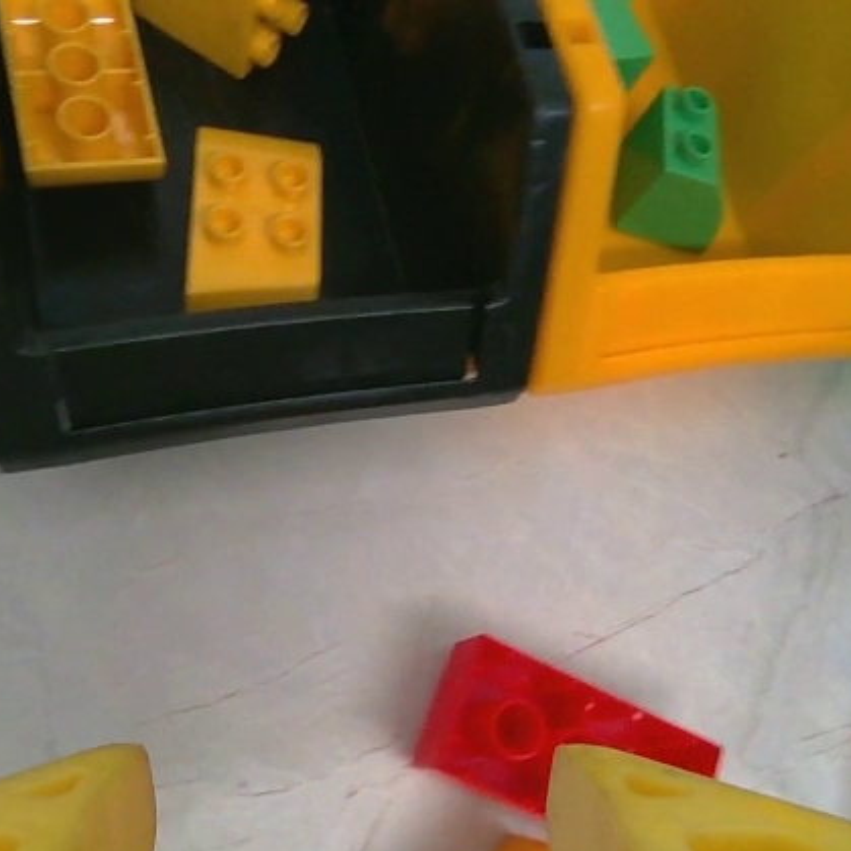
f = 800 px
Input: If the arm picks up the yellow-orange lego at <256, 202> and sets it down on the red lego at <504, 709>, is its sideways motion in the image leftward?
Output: no
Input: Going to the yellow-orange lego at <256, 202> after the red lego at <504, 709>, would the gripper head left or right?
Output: left
